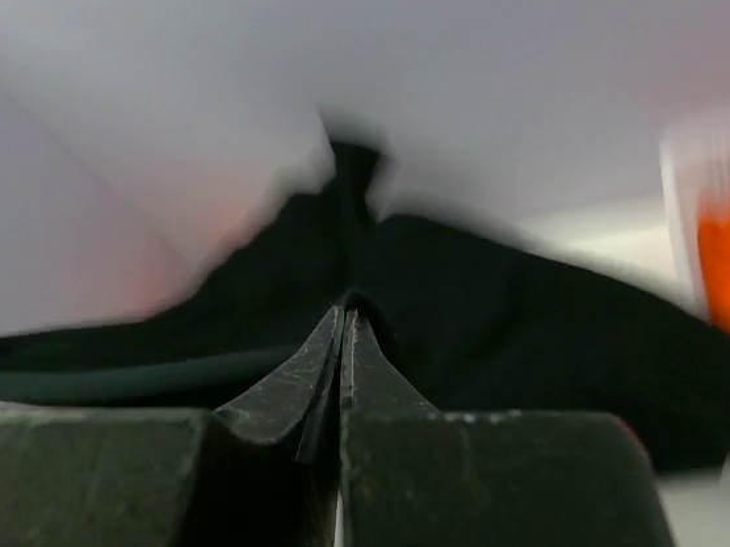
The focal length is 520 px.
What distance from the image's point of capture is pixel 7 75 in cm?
83.0

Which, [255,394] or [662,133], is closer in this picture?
[255,394]

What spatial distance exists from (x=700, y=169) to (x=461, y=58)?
328mm

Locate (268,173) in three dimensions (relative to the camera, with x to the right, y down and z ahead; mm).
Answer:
(-167, -173, 889)

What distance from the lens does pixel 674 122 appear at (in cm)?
65.0

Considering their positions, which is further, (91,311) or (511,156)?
(91,311)

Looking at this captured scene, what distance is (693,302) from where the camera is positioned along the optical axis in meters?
0.498

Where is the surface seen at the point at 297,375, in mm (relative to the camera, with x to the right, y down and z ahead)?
(-12, 19, 95)

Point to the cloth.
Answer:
(486, 299)

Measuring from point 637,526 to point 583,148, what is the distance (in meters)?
0.768

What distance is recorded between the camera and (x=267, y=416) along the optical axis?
0.075 meters

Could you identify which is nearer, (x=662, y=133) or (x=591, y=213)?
(x=662, y=133)

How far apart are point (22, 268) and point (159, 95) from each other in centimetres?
37.3

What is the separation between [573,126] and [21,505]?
2.475ft

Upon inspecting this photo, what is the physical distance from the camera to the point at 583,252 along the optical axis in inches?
27.41

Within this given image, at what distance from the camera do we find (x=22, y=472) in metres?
0.032

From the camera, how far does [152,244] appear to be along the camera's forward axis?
42.92 inches

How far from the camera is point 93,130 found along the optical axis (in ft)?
2.921
